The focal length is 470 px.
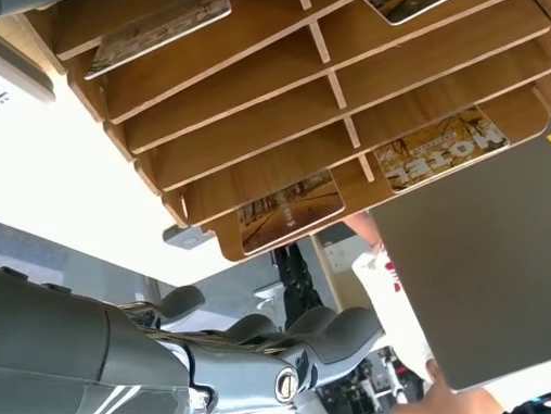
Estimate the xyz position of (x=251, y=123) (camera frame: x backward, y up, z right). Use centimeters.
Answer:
(-22.6, 4.0, -1.2)

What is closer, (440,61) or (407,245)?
(440,61)

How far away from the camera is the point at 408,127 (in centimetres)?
23.2

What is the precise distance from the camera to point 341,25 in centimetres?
20.4

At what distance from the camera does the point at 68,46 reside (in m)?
0.18

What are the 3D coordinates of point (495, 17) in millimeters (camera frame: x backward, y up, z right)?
(-212, 84, 97)

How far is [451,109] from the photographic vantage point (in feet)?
0.75

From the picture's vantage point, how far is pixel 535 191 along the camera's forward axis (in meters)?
0.33

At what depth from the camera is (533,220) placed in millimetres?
315

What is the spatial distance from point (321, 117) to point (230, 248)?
90 mm

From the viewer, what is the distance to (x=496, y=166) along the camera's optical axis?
345mm

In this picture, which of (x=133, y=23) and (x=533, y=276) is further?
(x=533, y=276)

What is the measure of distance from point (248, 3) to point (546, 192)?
0.798ft

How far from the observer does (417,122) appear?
0.23 m

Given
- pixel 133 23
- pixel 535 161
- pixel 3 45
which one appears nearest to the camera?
pixel 133 23

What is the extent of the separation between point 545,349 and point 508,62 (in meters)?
0.16

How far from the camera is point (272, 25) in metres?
0.19

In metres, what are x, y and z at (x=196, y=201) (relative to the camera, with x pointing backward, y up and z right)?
(-0.254, 0.003, -0.043)

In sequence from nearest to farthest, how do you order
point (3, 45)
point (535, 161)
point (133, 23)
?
point (133, 23) < point (3, 45) < point (535, 161)

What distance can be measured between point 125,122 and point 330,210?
0.340 feet

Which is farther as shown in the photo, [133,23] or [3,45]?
[3,45]

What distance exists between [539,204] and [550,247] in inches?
1.27

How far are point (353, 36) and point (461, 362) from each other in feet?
0.66
